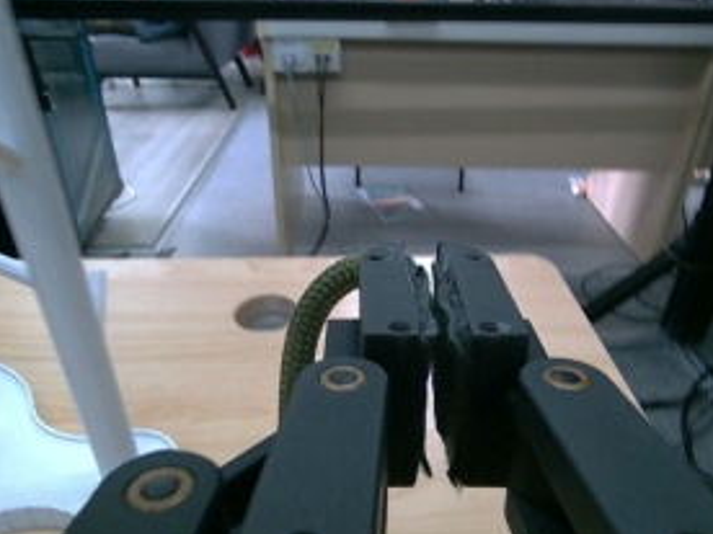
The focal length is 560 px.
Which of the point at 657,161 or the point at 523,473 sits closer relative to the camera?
the point at 523,473

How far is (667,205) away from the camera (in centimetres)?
160.1

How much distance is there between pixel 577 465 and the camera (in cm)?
5.6

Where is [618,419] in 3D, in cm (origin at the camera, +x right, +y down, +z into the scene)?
(3.0, 1.7, 6.2)

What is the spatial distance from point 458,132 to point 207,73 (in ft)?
6.81

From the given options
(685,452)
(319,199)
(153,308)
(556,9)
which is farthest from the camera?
(319,199)

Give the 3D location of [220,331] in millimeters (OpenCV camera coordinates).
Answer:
(-101, 48, 423)

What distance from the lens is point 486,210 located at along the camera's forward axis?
2.09 metres

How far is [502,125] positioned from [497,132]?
0.03 m

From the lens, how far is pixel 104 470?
0.942 feet

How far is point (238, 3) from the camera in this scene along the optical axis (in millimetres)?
999

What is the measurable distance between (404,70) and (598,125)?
55.2cm

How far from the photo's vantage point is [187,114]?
312.3 cm

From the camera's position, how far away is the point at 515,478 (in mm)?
78

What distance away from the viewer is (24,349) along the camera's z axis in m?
0.41

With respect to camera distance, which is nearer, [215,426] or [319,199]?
[215,426]

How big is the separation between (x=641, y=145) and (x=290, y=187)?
1.00 m
